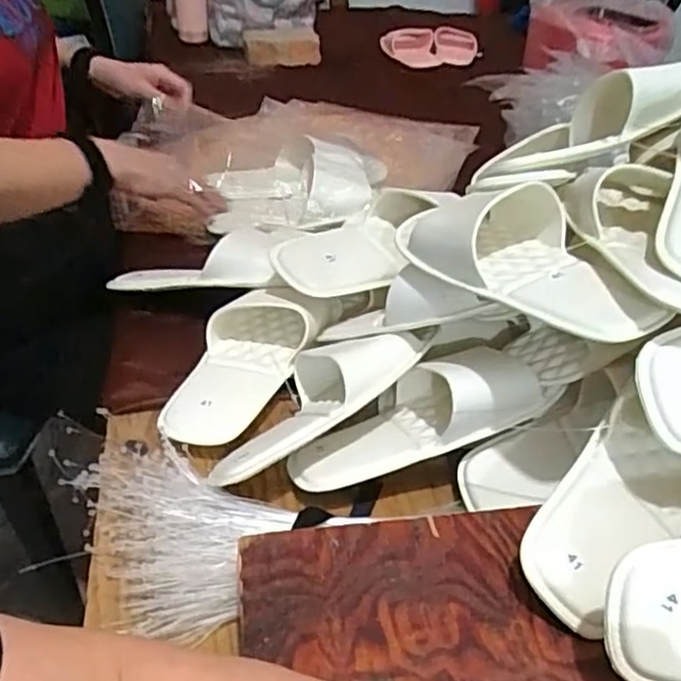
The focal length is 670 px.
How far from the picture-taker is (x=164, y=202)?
2.656 feet

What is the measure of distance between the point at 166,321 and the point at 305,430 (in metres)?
0.274

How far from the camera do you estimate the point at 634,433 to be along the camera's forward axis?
0.440 metres

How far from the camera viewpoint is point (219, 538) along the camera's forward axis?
1.469ft

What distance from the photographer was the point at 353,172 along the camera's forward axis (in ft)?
2.940

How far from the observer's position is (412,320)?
524 mm

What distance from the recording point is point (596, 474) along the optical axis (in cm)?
41.8

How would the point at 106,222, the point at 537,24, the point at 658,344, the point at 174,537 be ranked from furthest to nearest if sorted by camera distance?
the point at 537,24
the point at 106,222
the point at 174,537
the point at 658,344

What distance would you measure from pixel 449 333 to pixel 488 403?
123 mm

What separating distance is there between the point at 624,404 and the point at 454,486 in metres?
0.152

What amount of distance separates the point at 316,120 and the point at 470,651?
3.087 ft

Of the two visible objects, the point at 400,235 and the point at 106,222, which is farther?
the point at 106,222

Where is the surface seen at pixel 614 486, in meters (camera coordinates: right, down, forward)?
(0.176, 0.094, 0.417)

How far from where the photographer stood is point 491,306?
0.478 meters

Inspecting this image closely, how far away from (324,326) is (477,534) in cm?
26.6

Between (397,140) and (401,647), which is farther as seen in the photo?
(397,140)

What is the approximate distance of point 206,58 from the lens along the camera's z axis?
1604 millimetres

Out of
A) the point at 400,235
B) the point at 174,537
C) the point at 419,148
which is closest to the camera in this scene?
the point at 174,537

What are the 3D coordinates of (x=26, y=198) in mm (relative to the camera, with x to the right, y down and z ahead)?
(-287, -129, 636)

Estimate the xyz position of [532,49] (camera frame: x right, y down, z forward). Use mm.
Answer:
(429, -644, 1529)

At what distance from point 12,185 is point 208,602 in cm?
41.8

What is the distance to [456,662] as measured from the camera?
0.355m

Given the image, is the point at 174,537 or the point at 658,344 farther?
the point at 174,537
